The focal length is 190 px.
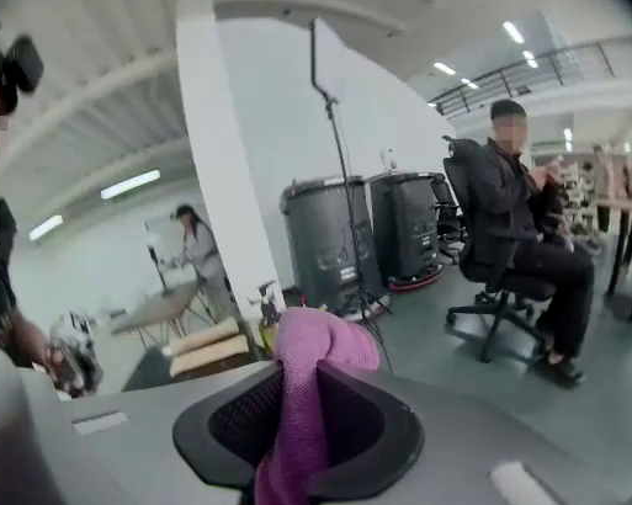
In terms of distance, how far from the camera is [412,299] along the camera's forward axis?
1.408 m

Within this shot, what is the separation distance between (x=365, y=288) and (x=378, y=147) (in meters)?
1.453

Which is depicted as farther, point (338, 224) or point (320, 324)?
point (338, 224)

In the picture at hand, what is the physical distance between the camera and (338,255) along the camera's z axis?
1188mm

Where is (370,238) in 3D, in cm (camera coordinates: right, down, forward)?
(37.4, -10.0, 127.3)

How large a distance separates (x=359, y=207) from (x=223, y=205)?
2.691 ft

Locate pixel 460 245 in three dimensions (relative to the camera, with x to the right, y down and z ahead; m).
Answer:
(1.935, -0.125, 2.195)

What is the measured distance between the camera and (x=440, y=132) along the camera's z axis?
7.775 feet

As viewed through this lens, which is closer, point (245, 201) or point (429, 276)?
point (245, 201)

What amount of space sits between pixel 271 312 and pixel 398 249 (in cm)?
148.1

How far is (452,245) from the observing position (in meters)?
2.210

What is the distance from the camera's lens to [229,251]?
833 mm

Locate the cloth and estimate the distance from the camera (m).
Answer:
[320,336], 0.105 m

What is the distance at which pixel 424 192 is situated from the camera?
1.517 metres

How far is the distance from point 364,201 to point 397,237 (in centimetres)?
51.9

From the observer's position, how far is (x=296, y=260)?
1258mm

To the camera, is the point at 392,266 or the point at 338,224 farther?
the point at 392,266

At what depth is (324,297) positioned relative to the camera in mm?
1217
